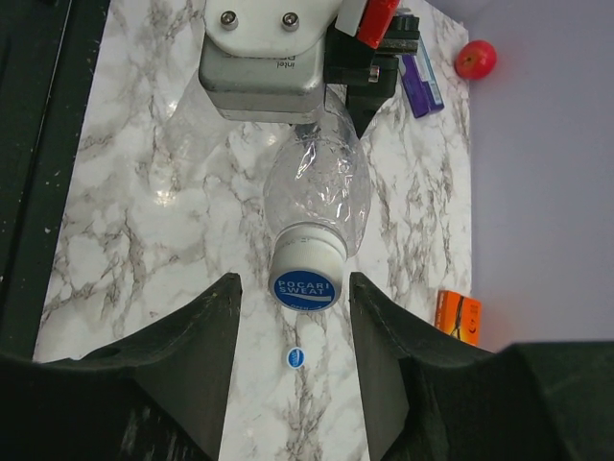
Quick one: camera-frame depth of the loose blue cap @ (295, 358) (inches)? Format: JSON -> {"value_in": 20.3}
